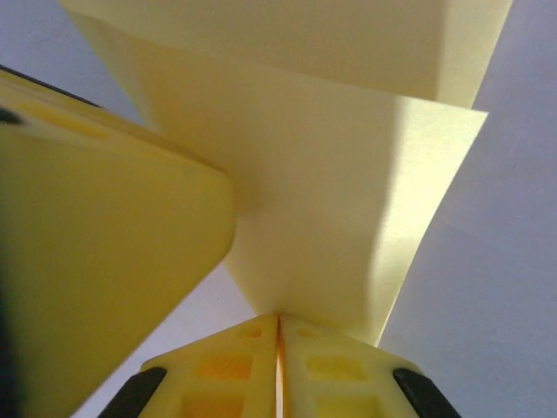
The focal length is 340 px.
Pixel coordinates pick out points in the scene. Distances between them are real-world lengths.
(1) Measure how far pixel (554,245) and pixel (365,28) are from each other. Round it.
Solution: 5 cm
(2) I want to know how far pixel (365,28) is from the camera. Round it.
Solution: 7 cm
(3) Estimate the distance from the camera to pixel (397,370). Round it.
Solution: 6 cm
